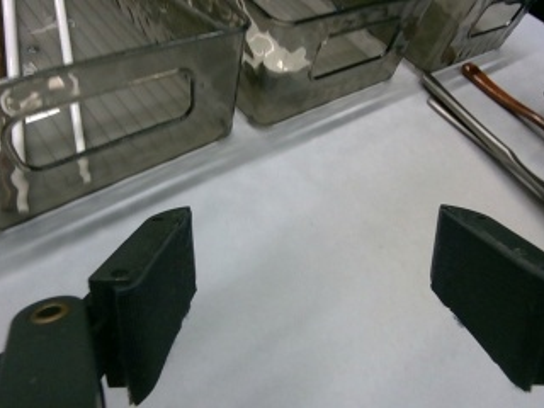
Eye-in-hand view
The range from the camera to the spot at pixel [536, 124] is 30.9 cm.
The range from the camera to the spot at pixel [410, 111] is 29.7 cm.
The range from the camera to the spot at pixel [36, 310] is 6.5 cm.
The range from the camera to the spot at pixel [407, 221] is 22.9 cm.
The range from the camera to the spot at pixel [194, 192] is 21.2 cm.
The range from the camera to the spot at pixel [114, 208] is 19.7 cm.
